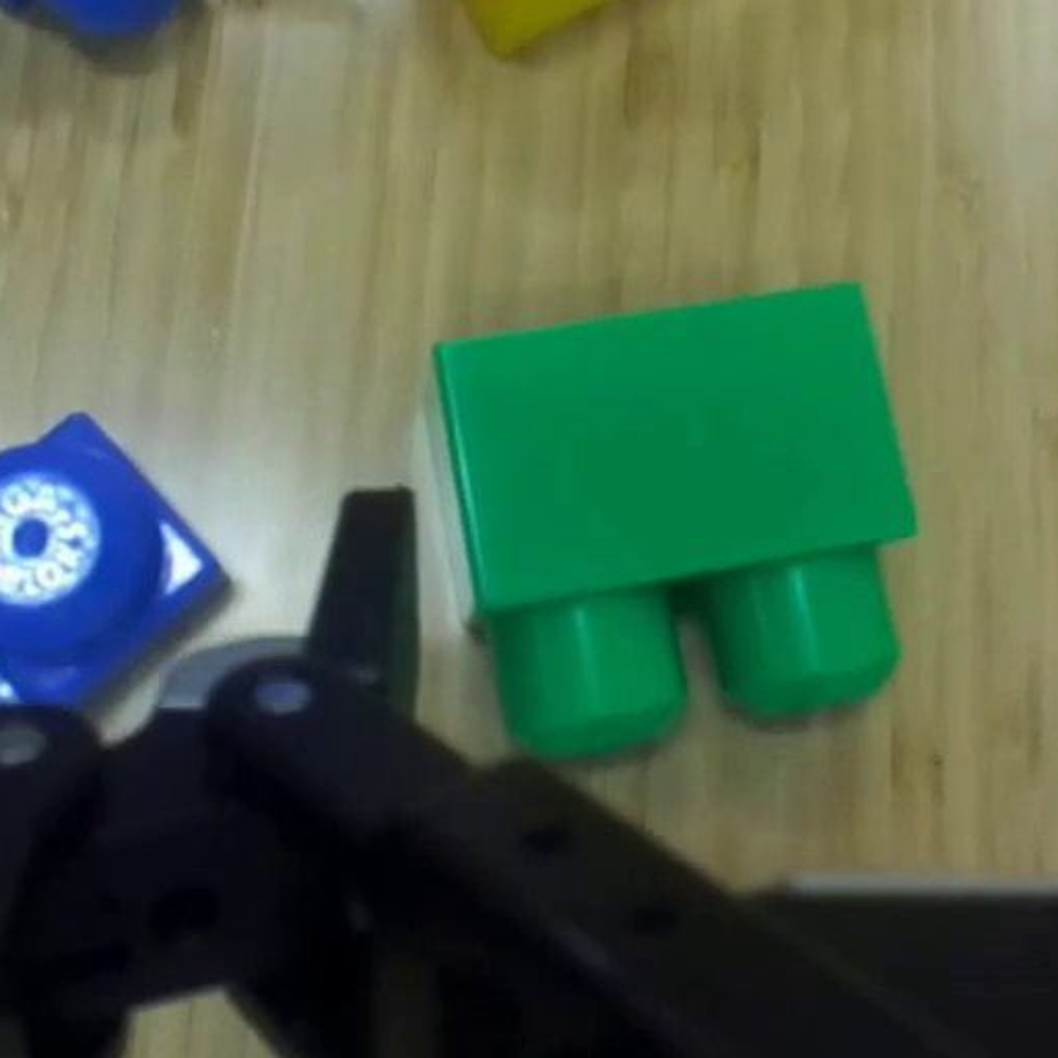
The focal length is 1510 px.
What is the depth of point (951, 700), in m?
0.240
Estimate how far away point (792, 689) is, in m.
0.212
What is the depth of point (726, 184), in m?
0.257
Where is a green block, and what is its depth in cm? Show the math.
Location: (669, 436)
Opposite edges: (468, 558), (906, 485)
Apparent size = √((906 − 468)² + (558 − 485)²) = 444 px
Physical size ≈ 6.1 cm
Depth = focal length × physical size / apparent size = 1510 × 6.1 / 444 = 20.7 cm
